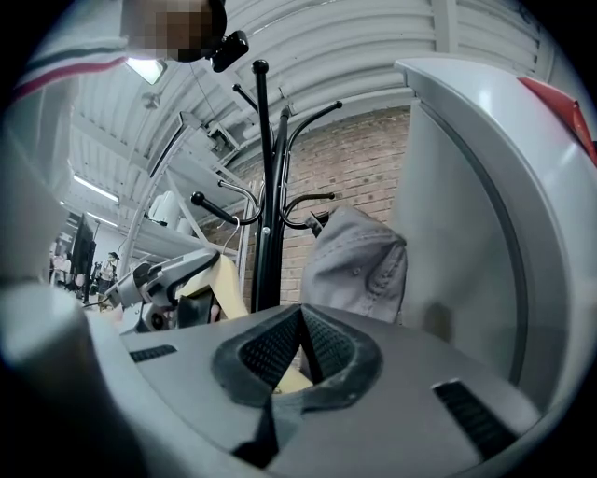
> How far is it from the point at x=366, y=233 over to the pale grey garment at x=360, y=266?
approx. 3.2cm
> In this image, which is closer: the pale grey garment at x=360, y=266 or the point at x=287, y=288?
the pale grey garment at x=360, y=266
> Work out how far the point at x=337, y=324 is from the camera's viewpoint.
approx. 7.5cm
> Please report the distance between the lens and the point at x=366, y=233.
approx. 13.1cm
